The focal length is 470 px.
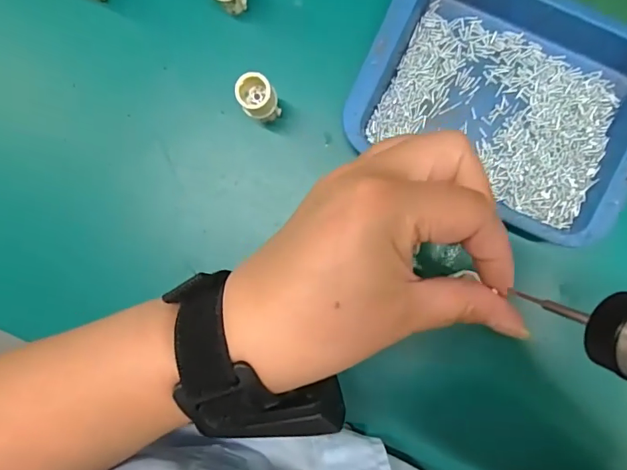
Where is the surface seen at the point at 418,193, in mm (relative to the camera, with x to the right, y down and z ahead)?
(36, -14, 162)

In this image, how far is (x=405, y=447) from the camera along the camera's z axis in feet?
0.941

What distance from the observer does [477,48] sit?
11.06 inches

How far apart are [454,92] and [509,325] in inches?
5.88

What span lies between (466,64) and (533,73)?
0.039 meters

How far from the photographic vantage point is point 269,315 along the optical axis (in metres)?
0.174

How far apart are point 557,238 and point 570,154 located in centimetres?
5.2

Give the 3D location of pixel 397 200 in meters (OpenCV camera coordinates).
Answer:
(0.029, -0.011, 0.161)

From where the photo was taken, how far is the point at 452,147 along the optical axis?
0.608 feet

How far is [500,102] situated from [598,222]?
3.42 inches

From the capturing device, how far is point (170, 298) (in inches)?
7.81

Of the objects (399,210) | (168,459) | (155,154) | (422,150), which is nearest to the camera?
(399,210)

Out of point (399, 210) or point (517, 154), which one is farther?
point (517, 154)

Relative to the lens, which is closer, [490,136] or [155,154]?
[490,136]

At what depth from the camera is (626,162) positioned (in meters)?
0.254

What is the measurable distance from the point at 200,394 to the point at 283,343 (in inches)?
1.60

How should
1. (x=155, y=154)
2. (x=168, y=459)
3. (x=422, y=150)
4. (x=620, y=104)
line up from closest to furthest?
(x=422, y=150)
(x=168, y=459)
(x=620, y=104)
(x=155, y=154)

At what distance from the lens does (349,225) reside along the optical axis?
0.162 m

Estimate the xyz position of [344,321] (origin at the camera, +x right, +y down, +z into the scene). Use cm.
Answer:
(1.1, 3.2, 17.0)

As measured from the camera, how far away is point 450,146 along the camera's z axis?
18.5 centimetres

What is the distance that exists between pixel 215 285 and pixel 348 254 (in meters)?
0.063

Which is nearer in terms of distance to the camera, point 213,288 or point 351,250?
point 351,250

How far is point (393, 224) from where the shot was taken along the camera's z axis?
162 mm
